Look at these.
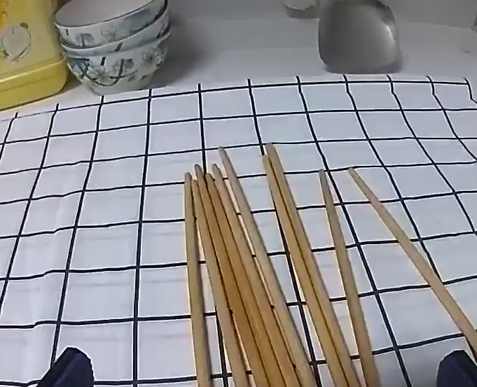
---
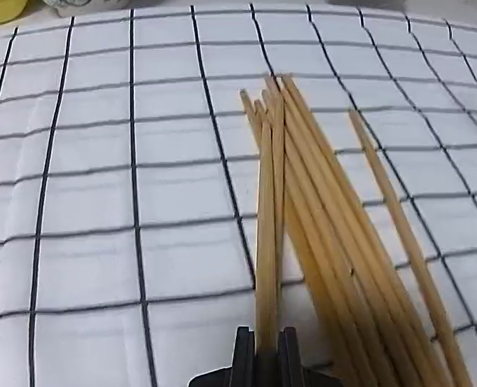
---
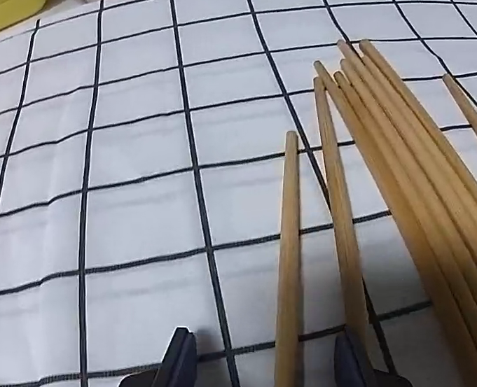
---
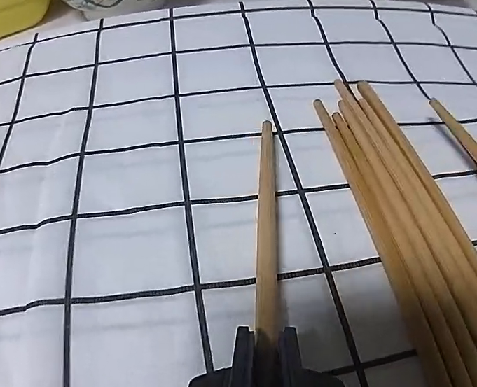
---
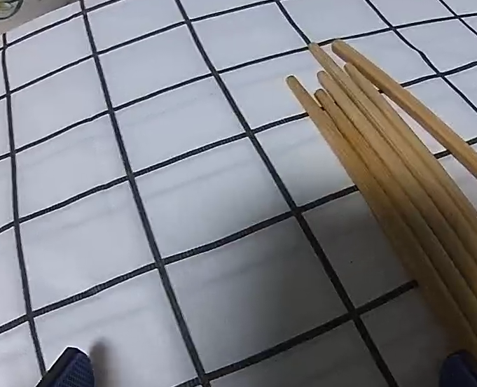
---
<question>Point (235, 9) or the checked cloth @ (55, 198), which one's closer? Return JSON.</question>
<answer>{"estimate": "checked cloth @ (55, 198)"}</answer>
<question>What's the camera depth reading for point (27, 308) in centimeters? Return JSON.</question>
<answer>{"estimate_cm": 12.5}</answer>
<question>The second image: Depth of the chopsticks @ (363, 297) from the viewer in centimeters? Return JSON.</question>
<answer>{"estimate_cm": 17.2}</answer>
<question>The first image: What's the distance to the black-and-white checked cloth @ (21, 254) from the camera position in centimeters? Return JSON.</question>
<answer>{"estimate_cm": 26.7}</answer>
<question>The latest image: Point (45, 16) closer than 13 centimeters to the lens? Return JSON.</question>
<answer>{"estimate": false}</answer>
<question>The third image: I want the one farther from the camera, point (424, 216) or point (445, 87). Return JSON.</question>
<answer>{"estimate": "point (445, 87)"}</answer>
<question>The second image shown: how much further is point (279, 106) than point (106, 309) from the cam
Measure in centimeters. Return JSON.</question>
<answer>{"estimate_cm": 9.5}</answer>
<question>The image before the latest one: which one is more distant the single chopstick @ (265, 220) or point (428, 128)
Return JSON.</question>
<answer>{"estimate": "point (428, 128)"}</answer>
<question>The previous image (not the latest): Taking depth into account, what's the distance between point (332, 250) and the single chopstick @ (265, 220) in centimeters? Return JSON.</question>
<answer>{"estimate_cm": 2.7}</answer>
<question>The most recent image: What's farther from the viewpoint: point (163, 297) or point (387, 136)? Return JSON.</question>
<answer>{"estimate": "point (387, 136)"}</answer>
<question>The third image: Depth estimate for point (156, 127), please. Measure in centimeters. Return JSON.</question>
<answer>{"estimate_cm": 19.1}</answer>
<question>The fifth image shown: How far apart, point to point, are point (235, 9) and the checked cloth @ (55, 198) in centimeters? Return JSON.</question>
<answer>{"estimate_cm": 12.5}</answer>
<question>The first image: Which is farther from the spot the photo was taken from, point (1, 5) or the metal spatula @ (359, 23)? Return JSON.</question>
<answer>{"estimate": "metal spatula @ (359, 23)"}</answer>
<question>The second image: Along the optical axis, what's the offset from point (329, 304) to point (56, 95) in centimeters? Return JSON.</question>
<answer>{"estimate_cm": 8.2}</answer>
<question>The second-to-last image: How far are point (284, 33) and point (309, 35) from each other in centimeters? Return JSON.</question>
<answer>{"estimate_cm": 1.5}</answer>
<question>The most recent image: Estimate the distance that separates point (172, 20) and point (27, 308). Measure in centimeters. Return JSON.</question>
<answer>{"estimate_cm": 14.6}</answer>
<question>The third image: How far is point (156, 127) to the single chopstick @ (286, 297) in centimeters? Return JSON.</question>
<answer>{"estimate_cm": 10.0}</answer>
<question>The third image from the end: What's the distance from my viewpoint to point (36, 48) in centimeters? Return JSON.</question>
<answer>{"estimate_cm": 24.0}</answer>
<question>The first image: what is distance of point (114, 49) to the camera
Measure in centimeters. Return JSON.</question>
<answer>{"estimate_cm": 37.2}</answer>
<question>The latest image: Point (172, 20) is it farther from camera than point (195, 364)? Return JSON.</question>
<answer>{"estimate": true}</answer>
